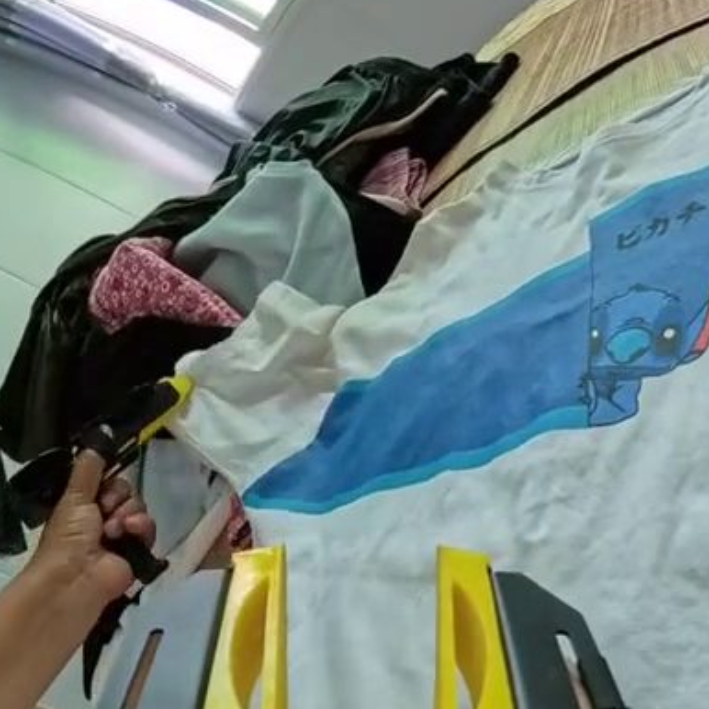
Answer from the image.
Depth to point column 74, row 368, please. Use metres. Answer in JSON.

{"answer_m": 0.689}

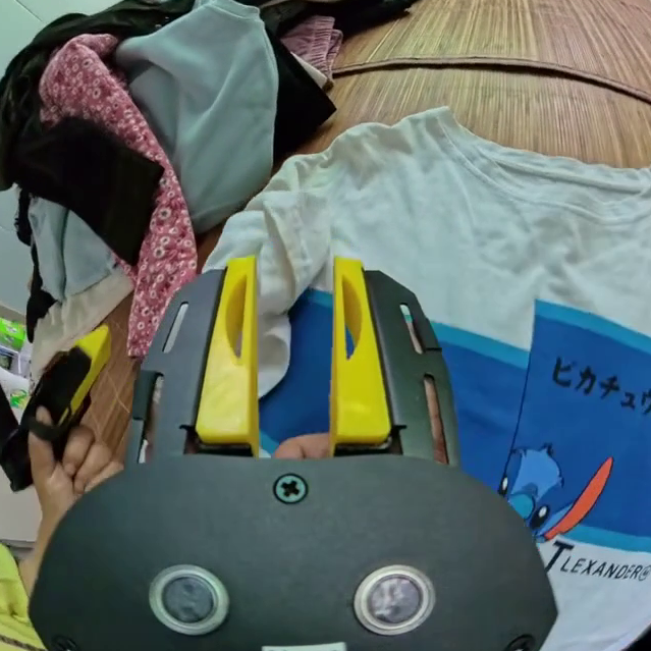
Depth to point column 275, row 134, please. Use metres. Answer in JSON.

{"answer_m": 0.282}

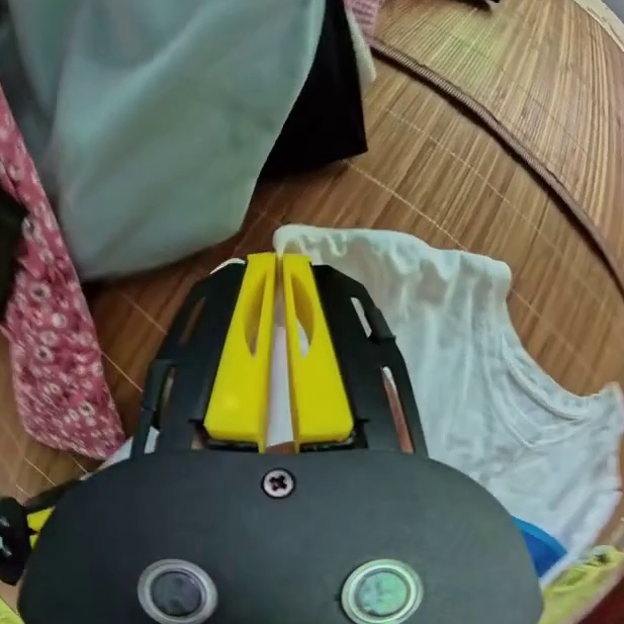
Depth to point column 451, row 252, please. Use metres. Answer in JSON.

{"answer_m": 0.190}

